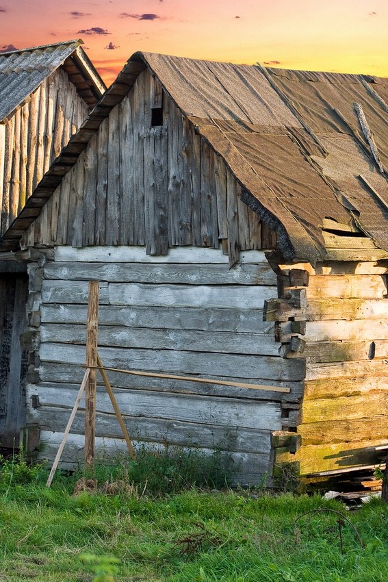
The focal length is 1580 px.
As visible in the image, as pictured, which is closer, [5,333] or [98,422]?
[98,422]

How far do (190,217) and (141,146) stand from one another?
67.4 inches

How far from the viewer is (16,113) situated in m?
27.1

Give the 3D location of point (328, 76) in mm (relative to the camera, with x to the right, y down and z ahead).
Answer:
(2185, -3476, 25661)

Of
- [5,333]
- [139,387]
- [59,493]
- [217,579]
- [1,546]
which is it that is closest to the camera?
[217,579]

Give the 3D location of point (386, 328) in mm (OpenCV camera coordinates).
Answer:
(2322, 449, 19056)

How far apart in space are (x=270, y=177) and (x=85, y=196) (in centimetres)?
374

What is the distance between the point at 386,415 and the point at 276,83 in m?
6.56

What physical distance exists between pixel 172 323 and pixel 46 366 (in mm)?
3227

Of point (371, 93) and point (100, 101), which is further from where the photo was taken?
point (371, 93)

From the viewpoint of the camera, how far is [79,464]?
1895cm

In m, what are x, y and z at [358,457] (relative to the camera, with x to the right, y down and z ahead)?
(1.91, 1.92, 18.36)

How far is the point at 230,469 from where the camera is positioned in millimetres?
17569

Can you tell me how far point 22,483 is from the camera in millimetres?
18283

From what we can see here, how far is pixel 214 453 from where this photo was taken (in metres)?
17.7

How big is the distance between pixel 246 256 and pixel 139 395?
2694 mm

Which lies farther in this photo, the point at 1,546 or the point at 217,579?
the point at 1,546

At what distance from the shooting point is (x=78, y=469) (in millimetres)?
18818

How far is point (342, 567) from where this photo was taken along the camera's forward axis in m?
11.3

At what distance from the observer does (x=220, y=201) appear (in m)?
18.3

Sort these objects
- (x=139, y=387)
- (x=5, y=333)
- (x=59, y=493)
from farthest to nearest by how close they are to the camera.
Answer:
(x=5, y=333) → (x=139, y=387) → (x=59, y=493)

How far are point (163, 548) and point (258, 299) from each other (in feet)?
18.3

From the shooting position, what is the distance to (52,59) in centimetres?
2825
